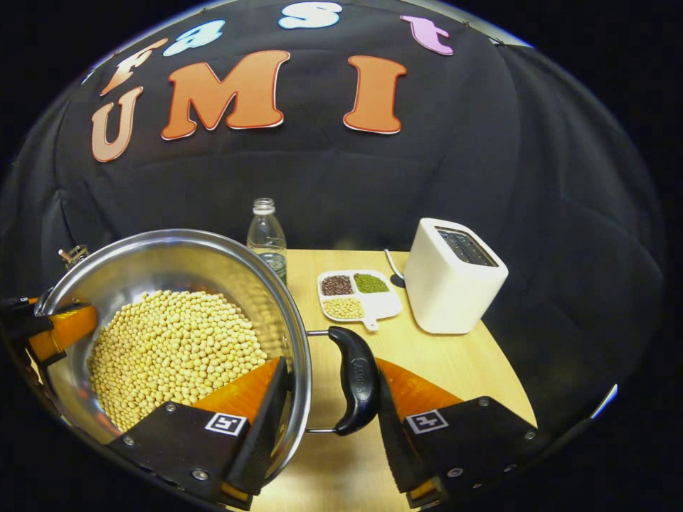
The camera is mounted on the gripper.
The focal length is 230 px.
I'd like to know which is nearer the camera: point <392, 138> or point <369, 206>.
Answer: Point <392, 138>.
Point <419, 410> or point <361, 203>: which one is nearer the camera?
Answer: Point <419, 410>.
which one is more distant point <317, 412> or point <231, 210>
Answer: Point <231, 210>.
